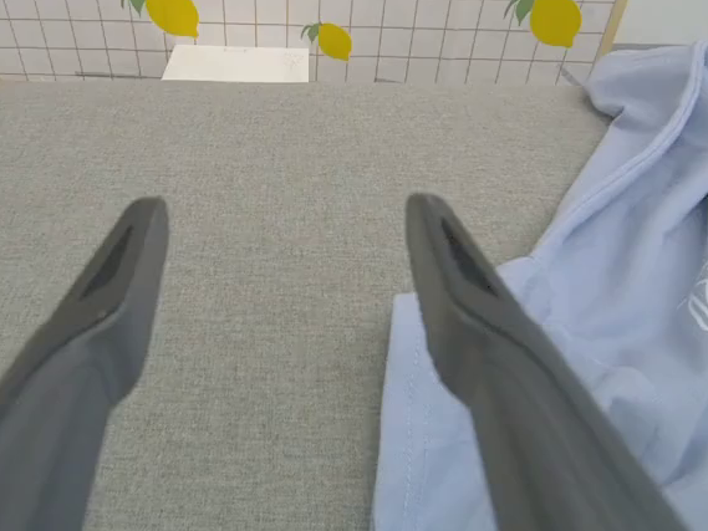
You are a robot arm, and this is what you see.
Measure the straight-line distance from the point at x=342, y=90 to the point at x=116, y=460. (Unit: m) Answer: Roughly 0.309 m in a straight line.
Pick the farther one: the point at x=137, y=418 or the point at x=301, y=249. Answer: The point at x=301, y=249.
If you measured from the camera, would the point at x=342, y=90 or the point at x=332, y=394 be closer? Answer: Closer: the point at x=332, y=394
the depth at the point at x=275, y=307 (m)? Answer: About 0.285 m.
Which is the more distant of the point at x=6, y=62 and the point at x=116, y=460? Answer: The point at x=6, y=62 is deeper.
